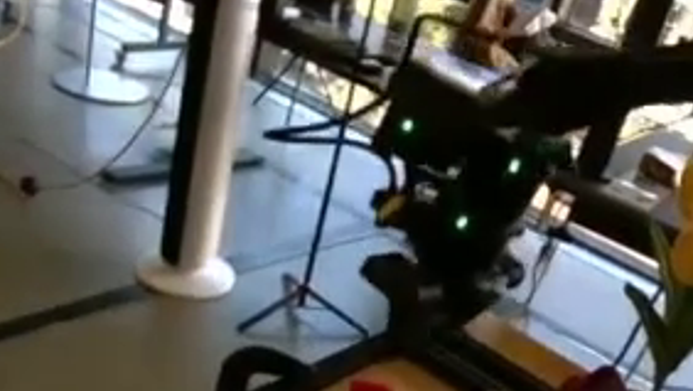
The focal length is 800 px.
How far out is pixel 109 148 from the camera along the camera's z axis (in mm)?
3310

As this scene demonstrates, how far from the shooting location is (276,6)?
8.000ft

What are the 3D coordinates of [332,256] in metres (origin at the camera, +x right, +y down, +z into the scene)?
(-0.040, 0.227, 2.926)

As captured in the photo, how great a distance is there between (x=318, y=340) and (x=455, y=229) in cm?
184.7

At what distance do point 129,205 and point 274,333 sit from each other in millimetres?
835

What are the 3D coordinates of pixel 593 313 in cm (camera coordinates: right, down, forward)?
(94.6, 44.6, 292.4)

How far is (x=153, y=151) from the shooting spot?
335.1 cm

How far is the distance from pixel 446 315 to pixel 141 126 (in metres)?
3.045

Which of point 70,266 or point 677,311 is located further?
point 70,266

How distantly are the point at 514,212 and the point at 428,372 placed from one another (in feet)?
0.930

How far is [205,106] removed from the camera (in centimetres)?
231.4

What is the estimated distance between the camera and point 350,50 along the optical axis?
235.4 cm

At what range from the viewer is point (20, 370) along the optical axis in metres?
2.016

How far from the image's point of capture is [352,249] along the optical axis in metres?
3.004

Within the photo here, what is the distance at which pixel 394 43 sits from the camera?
2660 mm

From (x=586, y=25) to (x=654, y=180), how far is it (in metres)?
2.476

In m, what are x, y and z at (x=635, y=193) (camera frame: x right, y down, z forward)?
(0.414, -0.006, 1.105)

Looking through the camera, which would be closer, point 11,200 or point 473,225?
point 473,225

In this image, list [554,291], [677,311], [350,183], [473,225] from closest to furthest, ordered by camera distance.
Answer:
[677,311], [473,225], [554,291], [350,183]

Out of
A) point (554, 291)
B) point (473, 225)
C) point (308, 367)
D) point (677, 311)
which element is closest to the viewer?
point (677, 311)

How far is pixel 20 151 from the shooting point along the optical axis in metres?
3.116

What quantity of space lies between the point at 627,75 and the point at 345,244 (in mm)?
2504

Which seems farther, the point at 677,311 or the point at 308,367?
the point at 308,367
